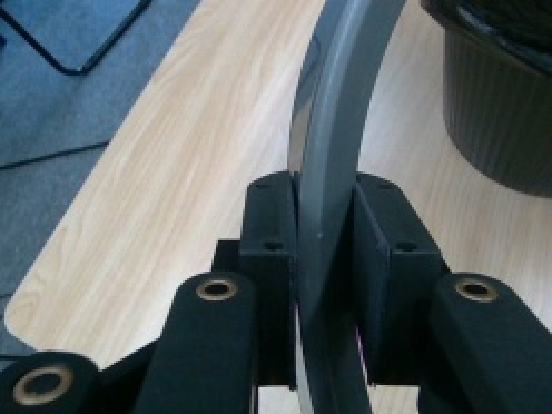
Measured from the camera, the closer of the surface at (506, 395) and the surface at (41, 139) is the surface at (506, 395).
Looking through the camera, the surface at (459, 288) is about 2.9 inches away.
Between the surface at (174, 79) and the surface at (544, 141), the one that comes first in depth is the surface at (544, 141).
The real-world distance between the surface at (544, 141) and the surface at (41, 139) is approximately 55.1 inches.
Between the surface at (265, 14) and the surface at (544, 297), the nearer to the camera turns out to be the surface at (544, 297).
